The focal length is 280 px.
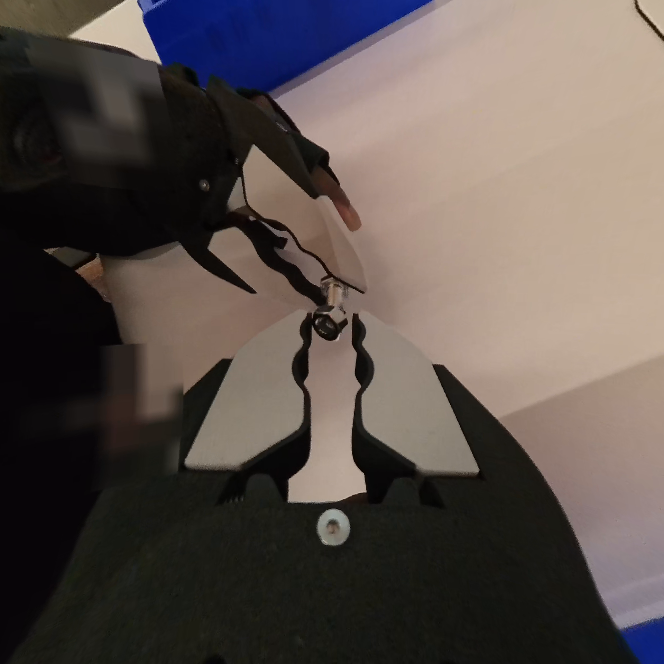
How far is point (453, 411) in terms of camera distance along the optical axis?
2.95 inches

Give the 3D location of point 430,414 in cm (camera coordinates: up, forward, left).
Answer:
(-2.2, 7.4, -2.6)

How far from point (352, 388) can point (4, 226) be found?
339 millimetres

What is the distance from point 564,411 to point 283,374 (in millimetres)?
225

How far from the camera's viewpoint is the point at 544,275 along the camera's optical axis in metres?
0.223

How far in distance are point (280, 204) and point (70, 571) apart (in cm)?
14.5

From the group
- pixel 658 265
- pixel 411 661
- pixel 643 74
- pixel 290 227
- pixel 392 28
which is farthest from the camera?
pixel 392 28

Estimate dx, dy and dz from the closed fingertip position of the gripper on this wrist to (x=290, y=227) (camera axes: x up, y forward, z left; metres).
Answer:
(0.045, 0.005, 0.021)

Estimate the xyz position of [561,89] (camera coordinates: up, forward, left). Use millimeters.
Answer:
(214, 246, -203)

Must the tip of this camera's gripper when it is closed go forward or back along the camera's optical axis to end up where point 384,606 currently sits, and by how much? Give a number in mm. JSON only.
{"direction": "back", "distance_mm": 103}

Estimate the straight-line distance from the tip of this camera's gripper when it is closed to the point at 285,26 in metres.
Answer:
0.290

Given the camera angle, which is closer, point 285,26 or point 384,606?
point 384,606

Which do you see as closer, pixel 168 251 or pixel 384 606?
pixel 384 606

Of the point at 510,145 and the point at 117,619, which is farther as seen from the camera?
the point at 510,145

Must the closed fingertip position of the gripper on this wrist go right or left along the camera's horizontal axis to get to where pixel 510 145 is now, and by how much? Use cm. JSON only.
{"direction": "right", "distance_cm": 15.8}

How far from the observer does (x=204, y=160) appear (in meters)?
0.144

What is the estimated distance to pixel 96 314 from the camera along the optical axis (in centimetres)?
27.6

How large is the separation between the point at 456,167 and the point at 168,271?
0.971 ft

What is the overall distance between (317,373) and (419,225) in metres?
0.159

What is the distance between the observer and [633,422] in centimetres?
19.6

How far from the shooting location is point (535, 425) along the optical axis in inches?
8.12

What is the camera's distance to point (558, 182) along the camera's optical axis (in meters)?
0.233

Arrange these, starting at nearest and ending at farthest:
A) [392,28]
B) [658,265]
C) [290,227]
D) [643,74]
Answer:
[290,227] < [658,265] < [643,74] < [392,28]

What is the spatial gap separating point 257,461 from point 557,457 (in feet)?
0.765

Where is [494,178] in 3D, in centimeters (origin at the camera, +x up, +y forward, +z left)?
(13.4, 24.3, -14.2)

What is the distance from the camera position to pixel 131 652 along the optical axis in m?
0.036

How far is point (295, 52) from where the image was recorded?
276 millimetres
